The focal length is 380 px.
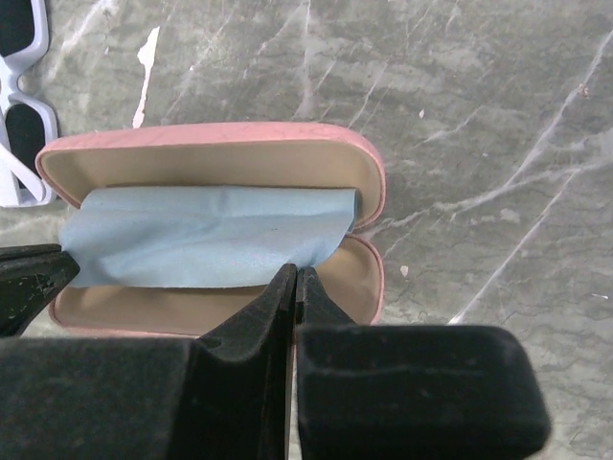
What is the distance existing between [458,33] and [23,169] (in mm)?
231

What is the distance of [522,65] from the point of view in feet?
0.543

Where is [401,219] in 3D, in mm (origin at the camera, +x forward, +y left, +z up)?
(184, -43, 4)

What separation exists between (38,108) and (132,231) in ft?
0.381

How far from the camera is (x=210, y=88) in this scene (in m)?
0.198

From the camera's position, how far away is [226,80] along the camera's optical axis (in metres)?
0.196

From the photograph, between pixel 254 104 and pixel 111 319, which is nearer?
pixel 111 319

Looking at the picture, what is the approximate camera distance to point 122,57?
20.7 centimetres

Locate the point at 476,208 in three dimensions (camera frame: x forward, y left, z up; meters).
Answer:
(0.176, -0.076, 0.009)

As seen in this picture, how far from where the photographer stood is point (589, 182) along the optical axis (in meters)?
0.165

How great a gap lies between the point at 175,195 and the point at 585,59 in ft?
0.621

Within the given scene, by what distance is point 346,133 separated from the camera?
13.9 centimetres

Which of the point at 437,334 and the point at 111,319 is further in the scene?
the point at 111,319

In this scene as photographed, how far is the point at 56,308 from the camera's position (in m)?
0.179

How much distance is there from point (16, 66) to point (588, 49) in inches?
11.67

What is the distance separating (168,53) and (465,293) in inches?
7.78

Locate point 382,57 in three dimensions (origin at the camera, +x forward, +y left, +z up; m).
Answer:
(0.178, -0.033, 0.080)

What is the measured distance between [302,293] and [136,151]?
0.098m

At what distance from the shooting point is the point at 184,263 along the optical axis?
16.2 cm

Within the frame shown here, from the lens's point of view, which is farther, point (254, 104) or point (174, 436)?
point (254, 104)

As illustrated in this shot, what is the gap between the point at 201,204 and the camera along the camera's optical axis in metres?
0.169
